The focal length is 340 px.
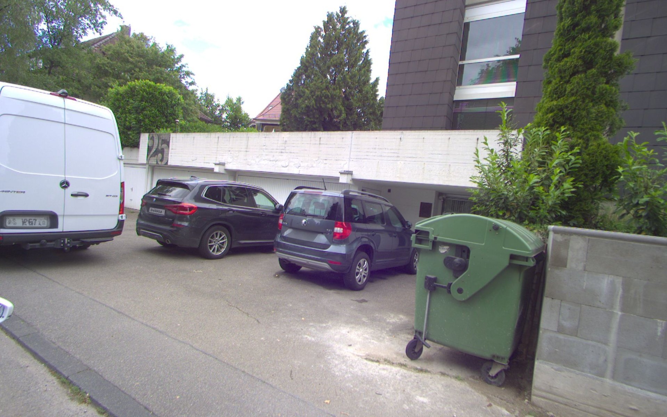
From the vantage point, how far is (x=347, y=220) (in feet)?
18.6

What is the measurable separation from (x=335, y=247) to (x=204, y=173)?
33.9ft

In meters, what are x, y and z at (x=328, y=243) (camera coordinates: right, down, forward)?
(-0.12, 0.40, 5.65)

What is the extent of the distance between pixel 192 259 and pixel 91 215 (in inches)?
78.7

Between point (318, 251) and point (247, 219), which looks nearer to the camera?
point (318, 251)

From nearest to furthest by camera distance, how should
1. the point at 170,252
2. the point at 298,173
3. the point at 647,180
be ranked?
the point at 647,180 < the point at 170,252 < the point at 298,173

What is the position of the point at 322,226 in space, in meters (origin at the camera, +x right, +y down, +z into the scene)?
(-0.22, 0.13, 5.74)

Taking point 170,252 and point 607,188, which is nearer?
point 607,188

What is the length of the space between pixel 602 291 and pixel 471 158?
608 centimetres

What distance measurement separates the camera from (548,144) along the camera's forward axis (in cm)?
451

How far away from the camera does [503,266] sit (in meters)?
2.84

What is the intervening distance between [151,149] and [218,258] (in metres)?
10.3

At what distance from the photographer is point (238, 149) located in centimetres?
1233

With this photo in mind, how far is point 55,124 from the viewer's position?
518 centimetres

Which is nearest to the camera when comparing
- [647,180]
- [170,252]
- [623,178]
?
[647,180]

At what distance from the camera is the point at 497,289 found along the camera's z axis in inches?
116

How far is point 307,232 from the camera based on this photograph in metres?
5.95

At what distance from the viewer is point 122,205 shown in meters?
6.11

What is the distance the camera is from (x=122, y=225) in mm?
6085

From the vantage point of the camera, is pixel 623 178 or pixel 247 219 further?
pixel 247 219

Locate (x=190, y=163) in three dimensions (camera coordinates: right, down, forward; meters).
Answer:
(-5.73, -2.09, 13.63)

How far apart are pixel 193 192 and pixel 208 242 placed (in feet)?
3.36

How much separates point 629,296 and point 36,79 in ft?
75.1
